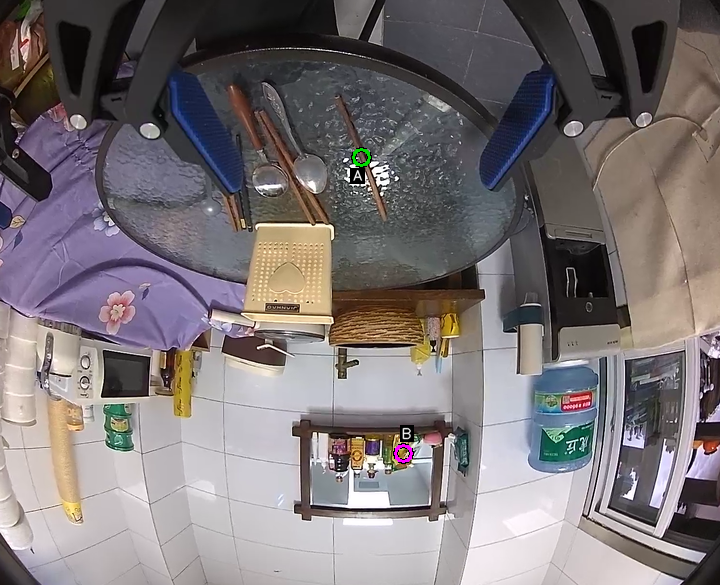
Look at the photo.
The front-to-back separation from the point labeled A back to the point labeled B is 943 mm.
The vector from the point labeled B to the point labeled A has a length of 1340 mm.
